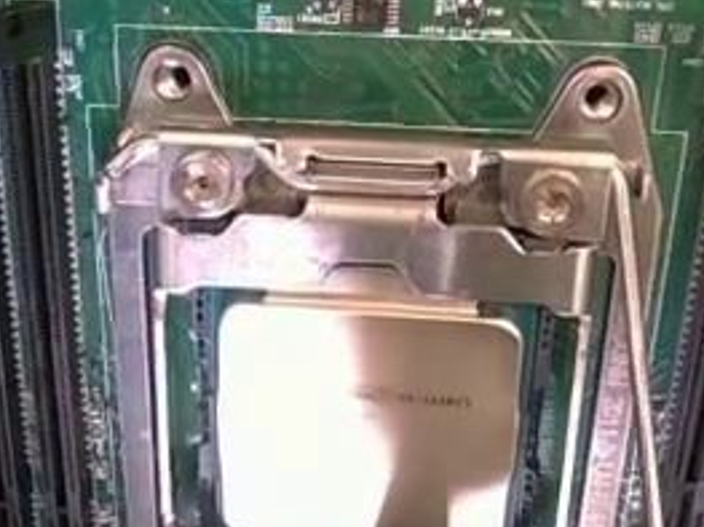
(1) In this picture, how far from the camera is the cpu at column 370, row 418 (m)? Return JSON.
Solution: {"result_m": 0.150}
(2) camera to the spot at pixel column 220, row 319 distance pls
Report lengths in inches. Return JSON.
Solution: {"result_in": 5.9}
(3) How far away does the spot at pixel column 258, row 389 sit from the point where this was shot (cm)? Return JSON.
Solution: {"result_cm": 15.1}
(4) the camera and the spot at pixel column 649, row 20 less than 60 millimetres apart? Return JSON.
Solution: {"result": false}
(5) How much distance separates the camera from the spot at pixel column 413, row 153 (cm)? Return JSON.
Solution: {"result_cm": 14.0}
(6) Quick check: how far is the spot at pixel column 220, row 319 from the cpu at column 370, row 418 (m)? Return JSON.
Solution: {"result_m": 0.026}
